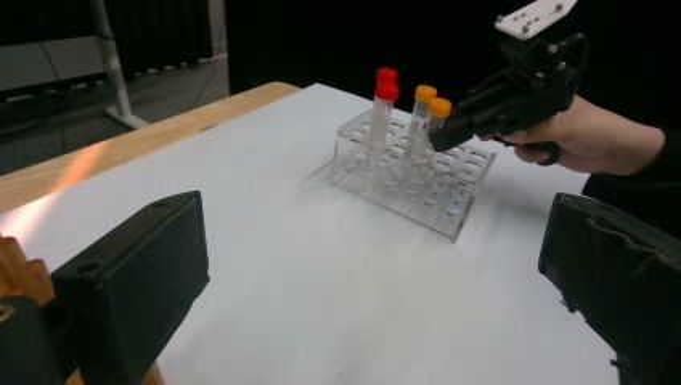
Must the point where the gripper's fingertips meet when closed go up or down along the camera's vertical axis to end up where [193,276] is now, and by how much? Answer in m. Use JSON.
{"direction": "down", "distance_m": 0.018}

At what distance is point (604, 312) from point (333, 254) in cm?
26.1

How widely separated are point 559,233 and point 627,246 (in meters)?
0.02

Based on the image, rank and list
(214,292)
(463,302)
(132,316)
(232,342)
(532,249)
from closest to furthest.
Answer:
(132,316)
(232,342)
(214,292)
(463,302)
(532,249)

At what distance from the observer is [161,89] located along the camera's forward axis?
81.01 inches

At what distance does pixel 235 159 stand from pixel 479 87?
290mm

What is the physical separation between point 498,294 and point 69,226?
1.263ft

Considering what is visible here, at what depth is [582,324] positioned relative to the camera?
293 millimetres

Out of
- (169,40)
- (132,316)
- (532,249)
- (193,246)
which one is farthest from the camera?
(169,40)

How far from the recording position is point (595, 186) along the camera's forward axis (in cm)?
42.0

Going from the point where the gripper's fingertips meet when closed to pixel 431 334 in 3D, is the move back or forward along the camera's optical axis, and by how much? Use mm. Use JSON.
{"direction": "forward", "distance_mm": 155}

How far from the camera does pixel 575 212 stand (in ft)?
0.26

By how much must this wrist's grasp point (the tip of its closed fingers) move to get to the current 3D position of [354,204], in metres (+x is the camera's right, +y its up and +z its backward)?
(0.005, -0.011, -0.275)

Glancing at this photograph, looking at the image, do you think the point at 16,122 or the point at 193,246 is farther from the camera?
the point at 16,122

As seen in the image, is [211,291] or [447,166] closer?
[211,291]

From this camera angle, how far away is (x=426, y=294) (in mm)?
298

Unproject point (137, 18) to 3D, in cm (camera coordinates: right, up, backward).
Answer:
(-116.1, 100.0, -197.6)

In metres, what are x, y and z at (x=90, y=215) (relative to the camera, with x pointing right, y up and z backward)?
(-0.232, -0.021, -0.321)

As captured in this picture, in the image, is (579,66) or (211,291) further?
(579,66)

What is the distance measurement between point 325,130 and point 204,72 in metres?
2.15

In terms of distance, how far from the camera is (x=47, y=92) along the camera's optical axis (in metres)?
1.79

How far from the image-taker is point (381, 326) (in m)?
0.27

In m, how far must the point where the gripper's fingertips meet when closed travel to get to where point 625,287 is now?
0.07

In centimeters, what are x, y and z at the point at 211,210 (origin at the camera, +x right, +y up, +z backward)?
(-12.9, -1.8, -34.8)

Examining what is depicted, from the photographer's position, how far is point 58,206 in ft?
1.07

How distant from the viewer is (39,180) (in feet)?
1.25

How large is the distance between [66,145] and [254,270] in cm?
162.6
